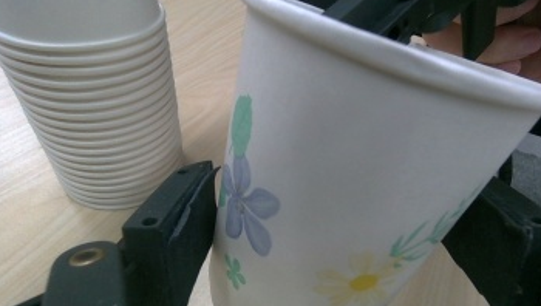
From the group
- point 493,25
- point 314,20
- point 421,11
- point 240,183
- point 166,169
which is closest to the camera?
point 314,20

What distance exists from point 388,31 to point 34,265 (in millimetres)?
191

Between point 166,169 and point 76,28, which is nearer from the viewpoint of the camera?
point 76,28

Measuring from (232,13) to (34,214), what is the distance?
13.53 inches

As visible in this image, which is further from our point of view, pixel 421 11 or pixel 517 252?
pixel 421 11

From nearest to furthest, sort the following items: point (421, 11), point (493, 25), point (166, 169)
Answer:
1. point (421, 11)
2. point (493, 25)
3. point (166, 169)

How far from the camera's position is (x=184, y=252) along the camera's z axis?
76mm

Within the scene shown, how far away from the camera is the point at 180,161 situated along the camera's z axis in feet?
0.726

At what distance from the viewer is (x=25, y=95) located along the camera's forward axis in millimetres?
154

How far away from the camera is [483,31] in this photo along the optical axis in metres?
0.114

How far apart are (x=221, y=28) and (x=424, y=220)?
0.392 m

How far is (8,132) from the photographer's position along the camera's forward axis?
239mm

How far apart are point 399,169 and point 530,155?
1.818 meters

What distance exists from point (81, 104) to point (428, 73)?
15.0cm

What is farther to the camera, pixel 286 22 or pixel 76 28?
pixel 76 28

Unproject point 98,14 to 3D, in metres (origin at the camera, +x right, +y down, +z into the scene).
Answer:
(-0.066, -0.053, 0.134)

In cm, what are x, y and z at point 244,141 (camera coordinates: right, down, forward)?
(-0.5, -0.2, 6.6)

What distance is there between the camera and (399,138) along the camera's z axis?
4.9 cm

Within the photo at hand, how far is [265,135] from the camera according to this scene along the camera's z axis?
0.060 meters

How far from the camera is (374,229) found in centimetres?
5.9

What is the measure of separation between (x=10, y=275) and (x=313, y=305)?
6.56 inches

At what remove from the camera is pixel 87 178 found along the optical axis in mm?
183

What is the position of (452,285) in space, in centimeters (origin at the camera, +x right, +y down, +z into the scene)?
(10.3, 7.5, 18.0)
